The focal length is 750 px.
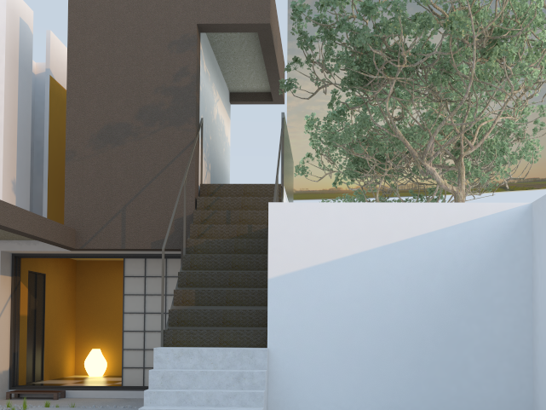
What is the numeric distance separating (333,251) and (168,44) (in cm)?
428

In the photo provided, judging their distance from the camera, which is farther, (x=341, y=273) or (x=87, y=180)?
(x=87, y=180)

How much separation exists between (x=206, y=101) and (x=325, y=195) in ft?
37.5

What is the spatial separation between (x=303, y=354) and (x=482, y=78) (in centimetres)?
410

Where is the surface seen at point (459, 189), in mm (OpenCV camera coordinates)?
(2443, -199, 9856)

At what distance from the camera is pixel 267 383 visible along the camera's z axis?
24.3ft

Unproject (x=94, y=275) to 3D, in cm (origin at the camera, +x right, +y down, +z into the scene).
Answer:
(-320, 128, 1359)

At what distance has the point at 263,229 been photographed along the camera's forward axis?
953 cm

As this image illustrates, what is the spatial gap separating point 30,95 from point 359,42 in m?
5.44

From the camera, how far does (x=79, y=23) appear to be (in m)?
10.6

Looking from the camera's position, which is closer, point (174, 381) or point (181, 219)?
point (174, 381)

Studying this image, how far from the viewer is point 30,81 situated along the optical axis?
11836 mm

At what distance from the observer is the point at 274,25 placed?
11.4 meters

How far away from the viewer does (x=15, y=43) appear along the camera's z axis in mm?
11354

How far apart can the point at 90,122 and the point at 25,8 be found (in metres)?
2.58

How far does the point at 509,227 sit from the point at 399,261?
118cm

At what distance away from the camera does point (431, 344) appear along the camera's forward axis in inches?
297

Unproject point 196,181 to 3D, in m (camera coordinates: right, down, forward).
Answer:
(-1.03, -0.30, 10.28)

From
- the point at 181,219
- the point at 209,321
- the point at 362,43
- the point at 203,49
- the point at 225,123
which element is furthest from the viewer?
the point at 225,123

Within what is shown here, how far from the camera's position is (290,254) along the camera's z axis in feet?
25.5

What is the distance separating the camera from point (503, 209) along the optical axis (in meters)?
7.71

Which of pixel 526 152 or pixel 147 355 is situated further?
pixel 526 152

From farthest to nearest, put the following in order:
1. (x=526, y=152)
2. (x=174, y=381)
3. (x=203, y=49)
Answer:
(x=526, y=152)
(x=203, y=49)
(x=174, y=381)
